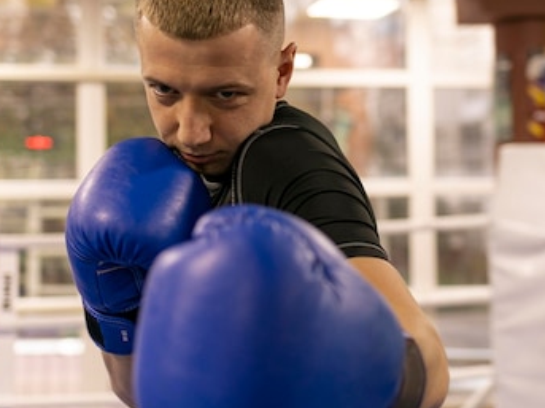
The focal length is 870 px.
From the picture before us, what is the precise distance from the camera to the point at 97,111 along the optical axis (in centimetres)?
448

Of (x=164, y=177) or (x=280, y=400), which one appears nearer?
(x=280, y=400)

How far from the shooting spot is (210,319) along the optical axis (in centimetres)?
53

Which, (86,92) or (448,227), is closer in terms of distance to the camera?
(448,227)

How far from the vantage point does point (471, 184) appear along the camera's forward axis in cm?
496

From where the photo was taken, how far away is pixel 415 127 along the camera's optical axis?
16.0 feet

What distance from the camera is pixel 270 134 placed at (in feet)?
2.66

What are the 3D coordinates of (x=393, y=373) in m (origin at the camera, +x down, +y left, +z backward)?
(0.12, -0.08, -0.61)

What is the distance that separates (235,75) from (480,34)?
4.70m

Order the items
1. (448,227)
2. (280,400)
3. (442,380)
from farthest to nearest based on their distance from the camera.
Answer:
1. (448,227)
2. (442,380)
3. (280,400)

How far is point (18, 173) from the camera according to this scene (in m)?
4.45

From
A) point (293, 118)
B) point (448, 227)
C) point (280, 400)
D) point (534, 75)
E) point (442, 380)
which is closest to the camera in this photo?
point (280, 400)

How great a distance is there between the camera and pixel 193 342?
0.54 metres

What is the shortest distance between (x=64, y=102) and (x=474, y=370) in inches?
101

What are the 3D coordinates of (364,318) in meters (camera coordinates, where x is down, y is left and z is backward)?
(0.08, -0.06, -0.59)

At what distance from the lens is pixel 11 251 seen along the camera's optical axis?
8.16ft

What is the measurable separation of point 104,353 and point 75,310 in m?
3.59

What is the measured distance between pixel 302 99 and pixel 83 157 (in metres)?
1.26

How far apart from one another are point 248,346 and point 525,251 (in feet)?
7.99

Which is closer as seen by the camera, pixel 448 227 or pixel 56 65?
pixel 448 227

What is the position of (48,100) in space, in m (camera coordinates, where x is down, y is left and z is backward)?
(-0.54, 1.16, -4.48)

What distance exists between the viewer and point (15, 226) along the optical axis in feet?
14.7

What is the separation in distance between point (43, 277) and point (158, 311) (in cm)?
416
